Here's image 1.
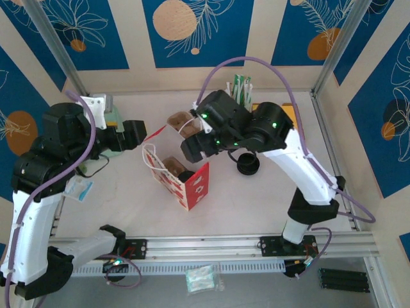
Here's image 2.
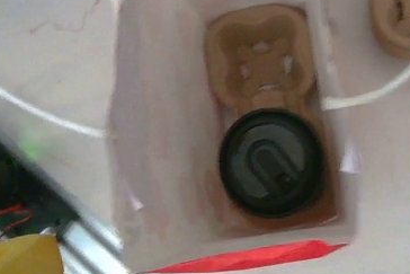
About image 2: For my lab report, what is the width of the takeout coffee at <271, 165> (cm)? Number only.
8.5
